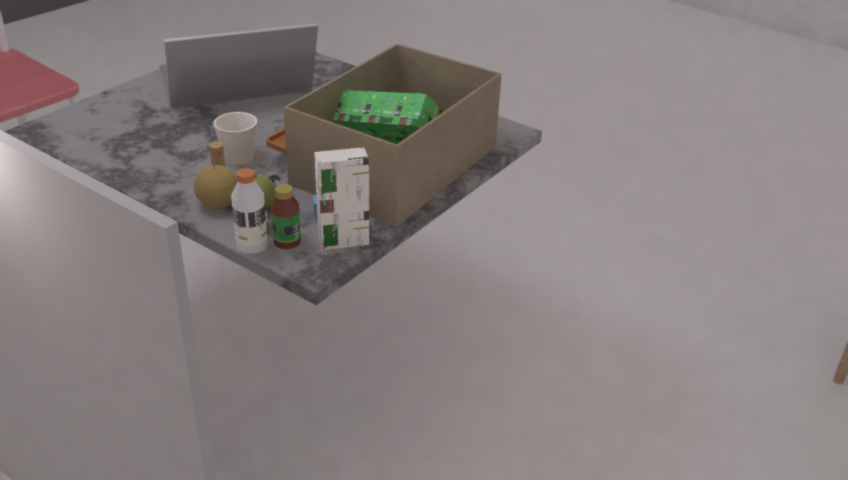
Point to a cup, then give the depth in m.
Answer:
[237,136], 1.826 m

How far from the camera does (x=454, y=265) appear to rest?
9.280 feet

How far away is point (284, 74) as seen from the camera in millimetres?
2095

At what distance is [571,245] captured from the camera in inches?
115.62

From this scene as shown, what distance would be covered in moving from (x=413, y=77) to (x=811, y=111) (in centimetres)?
242.3

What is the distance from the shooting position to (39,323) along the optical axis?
1.580 metres

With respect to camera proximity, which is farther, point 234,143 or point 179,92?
point 179,92

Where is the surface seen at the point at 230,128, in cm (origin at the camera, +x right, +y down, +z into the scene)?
(-40.0, -23.1, 189.5)

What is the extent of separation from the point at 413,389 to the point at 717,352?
2.810ft

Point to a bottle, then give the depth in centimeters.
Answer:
[249, 213], 157.6 centimeters

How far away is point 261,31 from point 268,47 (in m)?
0.053

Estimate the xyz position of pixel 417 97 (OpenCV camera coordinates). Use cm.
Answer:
(-1.2, -27.4, 175.9)

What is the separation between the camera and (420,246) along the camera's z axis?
2907 mm

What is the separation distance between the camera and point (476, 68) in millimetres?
1897

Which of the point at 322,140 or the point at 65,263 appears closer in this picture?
the point at 65,263

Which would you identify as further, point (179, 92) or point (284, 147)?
point (179, 92)

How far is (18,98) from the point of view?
2.661m

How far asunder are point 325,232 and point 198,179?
0.278 m

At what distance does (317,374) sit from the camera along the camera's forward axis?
241.2cm
